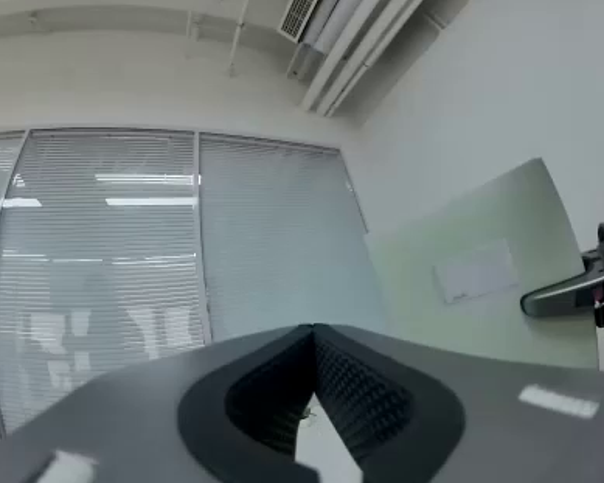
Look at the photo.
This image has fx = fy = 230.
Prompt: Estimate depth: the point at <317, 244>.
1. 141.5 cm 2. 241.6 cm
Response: 1.

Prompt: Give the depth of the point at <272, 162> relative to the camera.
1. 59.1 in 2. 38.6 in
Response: 1.

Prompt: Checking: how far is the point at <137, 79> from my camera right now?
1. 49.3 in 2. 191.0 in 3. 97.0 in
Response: 1.

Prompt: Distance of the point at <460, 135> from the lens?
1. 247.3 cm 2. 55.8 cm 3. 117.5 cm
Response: 3.

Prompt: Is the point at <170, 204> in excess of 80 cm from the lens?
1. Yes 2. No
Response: 1.

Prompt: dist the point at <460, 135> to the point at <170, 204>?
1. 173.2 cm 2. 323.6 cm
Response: 1.

